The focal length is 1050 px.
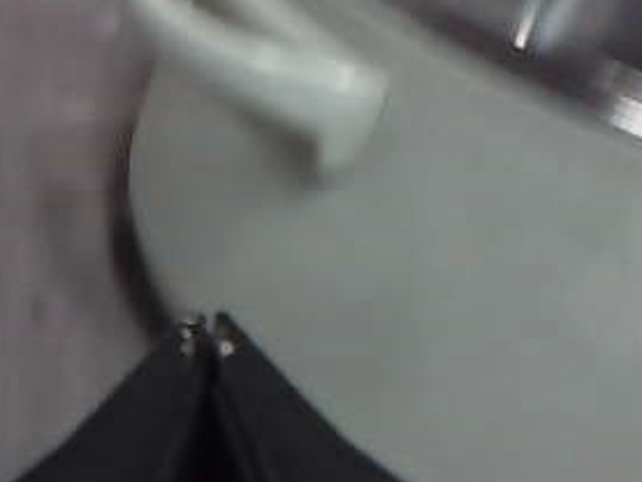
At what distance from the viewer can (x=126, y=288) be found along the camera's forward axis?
0.322 meters

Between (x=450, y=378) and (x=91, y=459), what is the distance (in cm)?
14.4

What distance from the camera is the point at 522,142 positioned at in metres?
0.201

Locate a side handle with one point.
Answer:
[244, 42]

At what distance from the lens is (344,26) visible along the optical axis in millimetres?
215

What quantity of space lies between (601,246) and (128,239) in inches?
6.97

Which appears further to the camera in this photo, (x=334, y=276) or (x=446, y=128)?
(x=334, y=276)

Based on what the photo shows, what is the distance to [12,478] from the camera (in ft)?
0.843

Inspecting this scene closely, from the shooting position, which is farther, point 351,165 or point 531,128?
point 351,165

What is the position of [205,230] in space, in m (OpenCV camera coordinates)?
(-0.029, -0.002, 0.262)

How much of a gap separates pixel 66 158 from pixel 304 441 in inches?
11.12

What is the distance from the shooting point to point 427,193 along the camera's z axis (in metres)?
0.214

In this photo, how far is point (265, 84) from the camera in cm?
20.5

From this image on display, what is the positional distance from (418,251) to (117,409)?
12.4 centimetres

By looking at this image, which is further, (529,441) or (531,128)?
(529,441)

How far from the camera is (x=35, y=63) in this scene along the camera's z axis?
40.6cm

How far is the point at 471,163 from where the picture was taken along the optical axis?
20.7 cm

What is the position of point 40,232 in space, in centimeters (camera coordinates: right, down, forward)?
(-8.9, -0.2, 32.8)
